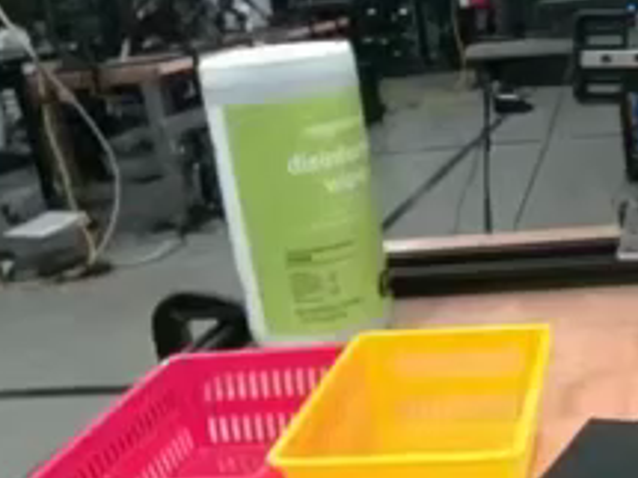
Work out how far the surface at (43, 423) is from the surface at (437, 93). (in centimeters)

264 cm.

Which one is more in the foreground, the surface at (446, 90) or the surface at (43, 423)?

The surface at (43, 423).

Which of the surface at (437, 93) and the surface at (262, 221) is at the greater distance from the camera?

The surface at (437, 93).

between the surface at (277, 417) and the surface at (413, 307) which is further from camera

The surface at (413, 307).

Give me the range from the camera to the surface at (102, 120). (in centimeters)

507 cm.

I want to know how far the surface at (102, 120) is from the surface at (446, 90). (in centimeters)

167 cm.

